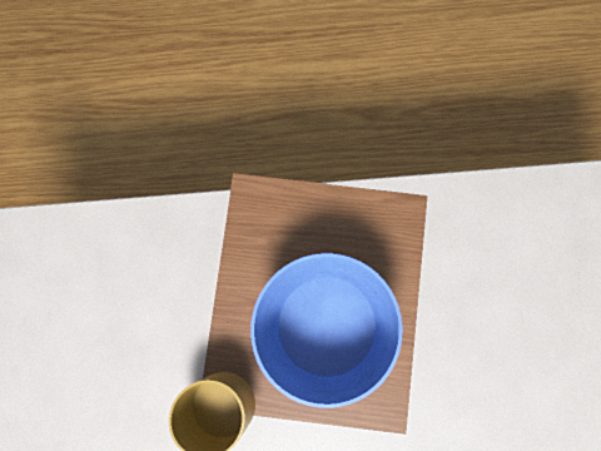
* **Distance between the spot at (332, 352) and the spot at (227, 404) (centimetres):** 16 cm
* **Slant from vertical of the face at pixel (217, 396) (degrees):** 90°
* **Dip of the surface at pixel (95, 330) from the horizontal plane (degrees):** 0°
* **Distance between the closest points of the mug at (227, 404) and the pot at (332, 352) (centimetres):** 5 cm
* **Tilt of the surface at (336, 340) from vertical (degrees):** 90°
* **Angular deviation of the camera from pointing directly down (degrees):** 10°
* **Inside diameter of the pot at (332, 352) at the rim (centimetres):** 16 cm
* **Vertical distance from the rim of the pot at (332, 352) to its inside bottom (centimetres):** 14 cm
